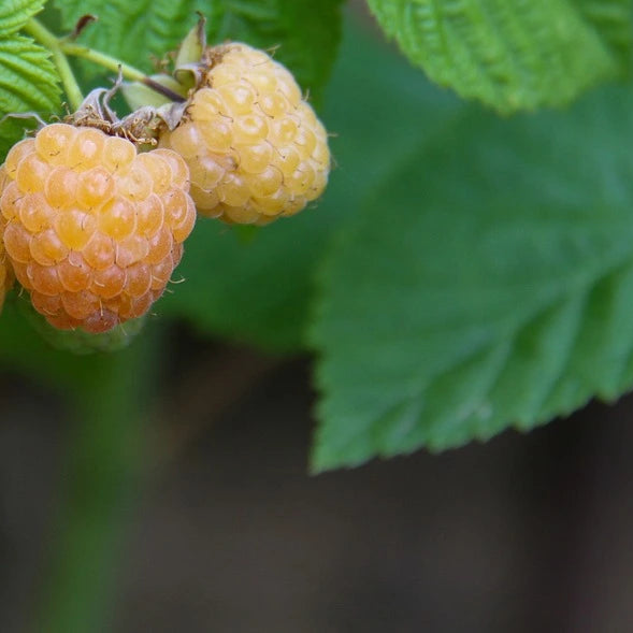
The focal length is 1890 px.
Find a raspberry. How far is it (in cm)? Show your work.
Position in the image: (91, 223)
Edges: (47, 127), (135, 317)
Size in pixels = sqrt((135 - 47)^2 + (317 - 127)^2) = 209 px
Actual size: about 1.8 cm
Depth = focal length * actual size / size in pixels = 1890 * 1.8 / 209 = 16.3 cm
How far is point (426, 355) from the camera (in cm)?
22.3
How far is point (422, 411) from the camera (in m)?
0.22
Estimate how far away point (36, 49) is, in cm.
17.1
